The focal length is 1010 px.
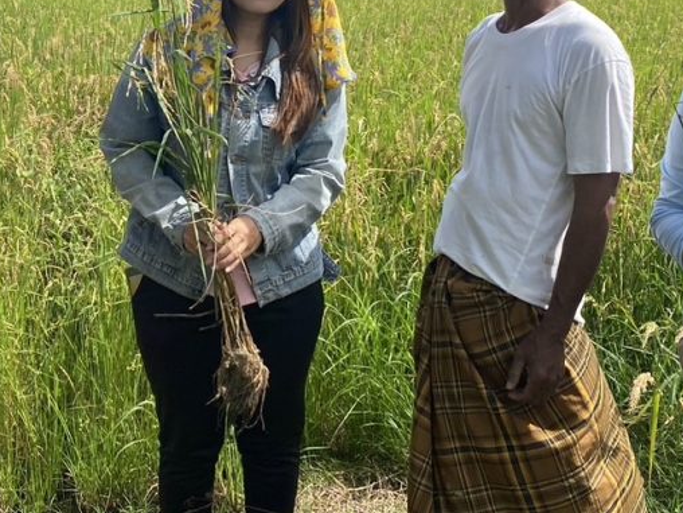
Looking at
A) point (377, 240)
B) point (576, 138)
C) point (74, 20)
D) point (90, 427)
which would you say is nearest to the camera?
point (576, 138)

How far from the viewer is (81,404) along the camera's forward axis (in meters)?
3.25

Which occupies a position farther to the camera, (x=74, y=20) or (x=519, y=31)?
(x=74, y=20)

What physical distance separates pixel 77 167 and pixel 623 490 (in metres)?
3.03

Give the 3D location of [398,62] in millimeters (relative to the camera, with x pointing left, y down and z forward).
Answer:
(-424, -1445, 7475)

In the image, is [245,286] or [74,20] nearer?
[245,286]

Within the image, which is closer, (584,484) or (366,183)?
(584,484)

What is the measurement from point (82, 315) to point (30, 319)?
0.18 meters

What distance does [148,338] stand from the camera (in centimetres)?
241

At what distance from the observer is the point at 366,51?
26.3 feet

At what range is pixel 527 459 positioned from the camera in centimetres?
236

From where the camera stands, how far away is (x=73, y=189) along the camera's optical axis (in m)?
4.45

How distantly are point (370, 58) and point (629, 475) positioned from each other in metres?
5.59

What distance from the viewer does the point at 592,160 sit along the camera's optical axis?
212 centimetres

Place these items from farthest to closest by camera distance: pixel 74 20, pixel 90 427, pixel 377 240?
pixel 74 20 → pixel 377 240 → pixel 90 427

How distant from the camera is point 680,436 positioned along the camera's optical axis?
3259 mm

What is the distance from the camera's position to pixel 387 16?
11.3 m

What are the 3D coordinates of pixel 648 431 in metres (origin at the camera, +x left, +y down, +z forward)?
(-0.96, 0.54, 3.35)

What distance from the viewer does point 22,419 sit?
3182mm

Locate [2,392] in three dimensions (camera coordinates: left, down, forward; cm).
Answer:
(106, 42, 317)

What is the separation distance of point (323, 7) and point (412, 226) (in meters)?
1.78

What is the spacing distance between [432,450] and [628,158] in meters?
0.84

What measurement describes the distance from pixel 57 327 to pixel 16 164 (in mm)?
1221
